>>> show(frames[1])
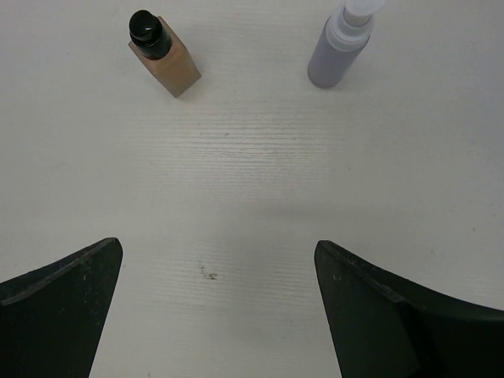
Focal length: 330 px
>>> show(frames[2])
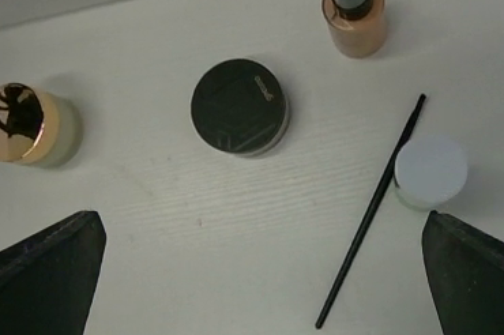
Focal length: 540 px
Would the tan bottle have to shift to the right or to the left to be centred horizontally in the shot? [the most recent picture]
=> Left
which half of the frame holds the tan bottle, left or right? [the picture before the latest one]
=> Left
